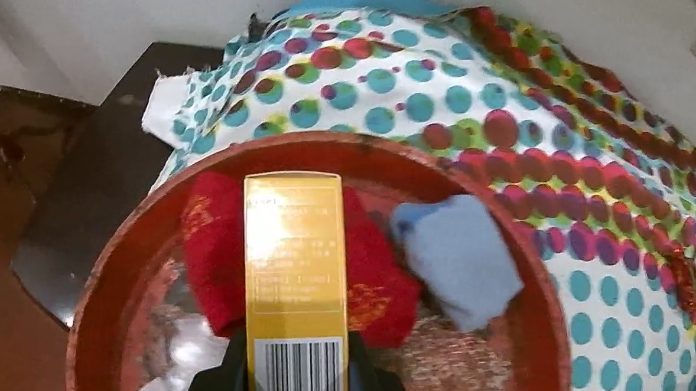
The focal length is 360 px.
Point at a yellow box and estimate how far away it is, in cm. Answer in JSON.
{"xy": [296, 268], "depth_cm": 11.0}
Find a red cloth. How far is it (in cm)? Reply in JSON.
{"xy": [381, 292], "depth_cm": 19.0}
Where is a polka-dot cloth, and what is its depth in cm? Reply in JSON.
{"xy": [598, 180], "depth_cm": 23.6}
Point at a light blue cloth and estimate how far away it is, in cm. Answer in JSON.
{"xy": [454, 244], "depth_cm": 19.4}
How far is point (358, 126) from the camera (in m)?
0.279
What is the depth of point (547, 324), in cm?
18.1
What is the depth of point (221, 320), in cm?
18.1
